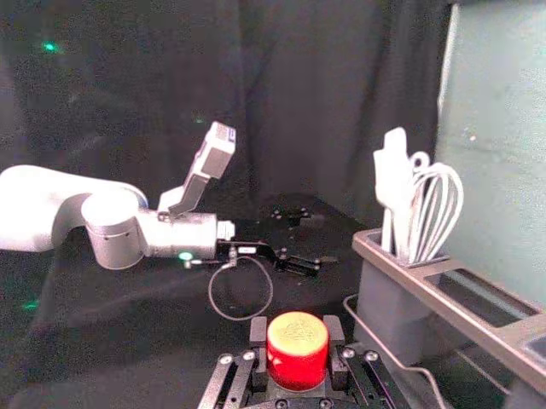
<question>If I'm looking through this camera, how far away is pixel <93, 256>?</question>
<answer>562 mm</answer>
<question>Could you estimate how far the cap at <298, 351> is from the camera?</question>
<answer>122 mm</answer>
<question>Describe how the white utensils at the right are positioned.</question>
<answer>Upright in a grey container</answer>
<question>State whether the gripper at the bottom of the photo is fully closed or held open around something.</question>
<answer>The gripper is held partly open around a red cylindrical object.</answer>
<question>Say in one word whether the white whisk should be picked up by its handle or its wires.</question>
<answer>Handle</answer>
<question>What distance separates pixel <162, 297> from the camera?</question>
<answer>474 mm</answer>
